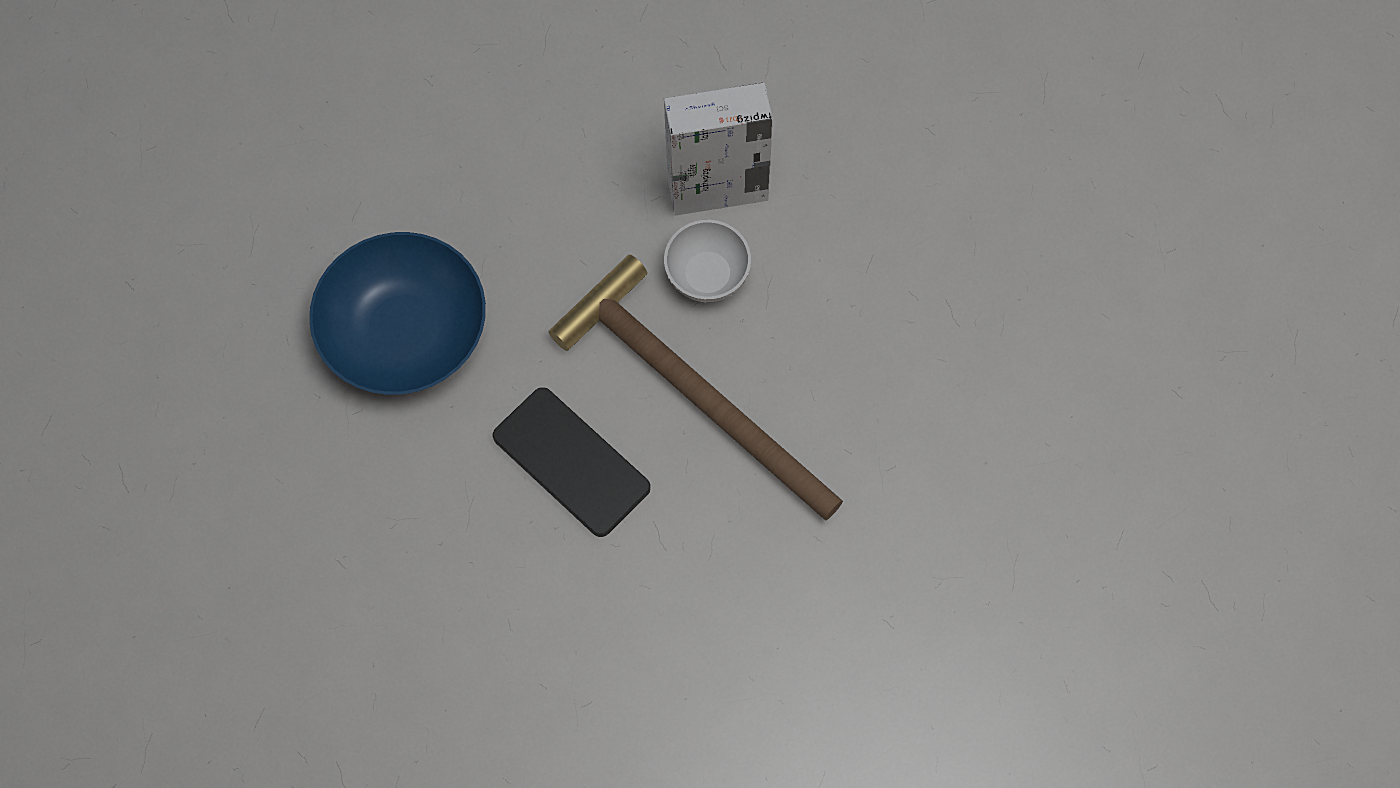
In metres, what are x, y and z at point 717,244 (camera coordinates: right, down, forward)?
(0.017, -0.146, 1.993)

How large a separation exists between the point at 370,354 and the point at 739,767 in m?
0.53

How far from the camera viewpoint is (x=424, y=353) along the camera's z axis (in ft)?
6.44

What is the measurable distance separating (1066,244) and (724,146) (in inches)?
14.32

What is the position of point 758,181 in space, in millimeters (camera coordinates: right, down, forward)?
(57, -206, 1976)

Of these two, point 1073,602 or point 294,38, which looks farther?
point 294,38

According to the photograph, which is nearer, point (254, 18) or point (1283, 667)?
point (1283, 667)

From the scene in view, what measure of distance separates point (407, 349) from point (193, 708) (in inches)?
15.40

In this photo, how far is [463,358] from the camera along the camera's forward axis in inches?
75.92

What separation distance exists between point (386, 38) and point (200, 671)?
673mm

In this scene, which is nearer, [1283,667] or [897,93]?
[1283,667]

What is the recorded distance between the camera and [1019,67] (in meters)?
2.07

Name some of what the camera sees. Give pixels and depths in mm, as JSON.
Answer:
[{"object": "phone", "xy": [571, 461], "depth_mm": 1918}]

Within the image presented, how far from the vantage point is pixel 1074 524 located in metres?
1.90

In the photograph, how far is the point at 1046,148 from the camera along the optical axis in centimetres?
203.9

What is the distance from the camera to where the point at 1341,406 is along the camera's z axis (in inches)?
76.37

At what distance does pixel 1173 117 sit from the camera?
205.0 centimetres

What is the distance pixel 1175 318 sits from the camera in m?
1.97
